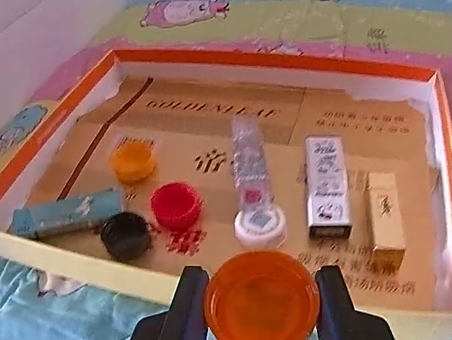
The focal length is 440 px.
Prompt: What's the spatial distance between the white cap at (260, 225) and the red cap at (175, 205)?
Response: approximately 6.1 centimeters

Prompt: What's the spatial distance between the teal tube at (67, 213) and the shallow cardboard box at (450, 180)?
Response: approximately 24.9 centimeters

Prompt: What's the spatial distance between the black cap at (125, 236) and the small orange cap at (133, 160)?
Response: approximately 6.5 centimeters

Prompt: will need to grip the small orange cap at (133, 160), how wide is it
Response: approximately 3.2 centimeters

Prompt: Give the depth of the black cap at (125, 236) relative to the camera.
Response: approximately 25.9 centimeters

